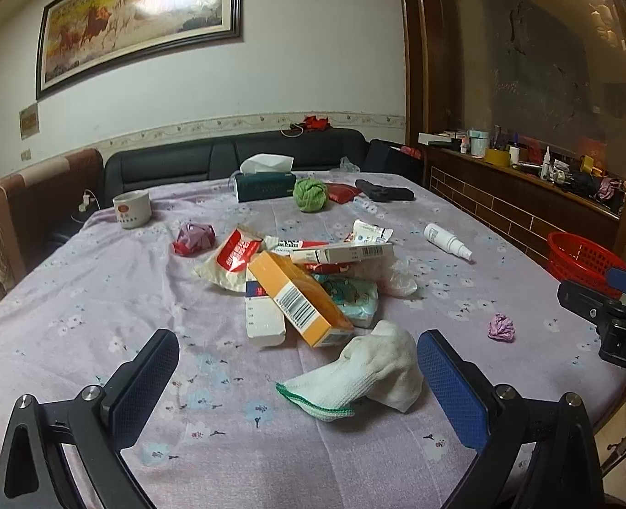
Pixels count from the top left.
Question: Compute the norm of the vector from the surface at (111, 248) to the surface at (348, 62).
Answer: I get 6.2 feet.

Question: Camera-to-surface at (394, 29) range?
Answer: 5.0 feet.

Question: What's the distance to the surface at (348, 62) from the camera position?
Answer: I'd say 5.3 feet.

